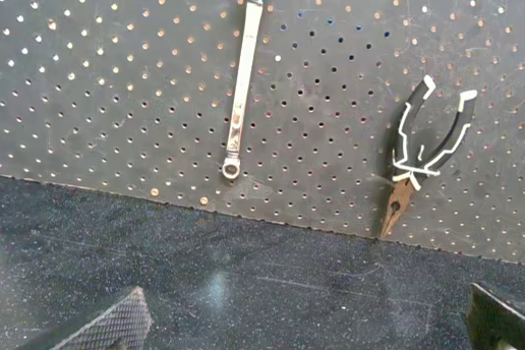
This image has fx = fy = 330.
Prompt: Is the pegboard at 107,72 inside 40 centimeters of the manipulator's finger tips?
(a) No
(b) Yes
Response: (b)

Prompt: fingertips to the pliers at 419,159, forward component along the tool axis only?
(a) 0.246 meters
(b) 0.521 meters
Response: (a)

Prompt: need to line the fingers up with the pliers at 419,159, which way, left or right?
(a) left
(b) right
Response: (b)

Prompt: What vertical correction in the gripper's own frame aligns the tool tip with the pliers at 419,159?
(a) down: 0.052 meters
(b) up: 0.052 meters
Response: (a)

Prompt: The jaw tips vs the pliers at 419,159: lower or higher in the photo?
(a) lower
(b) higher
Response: (a)

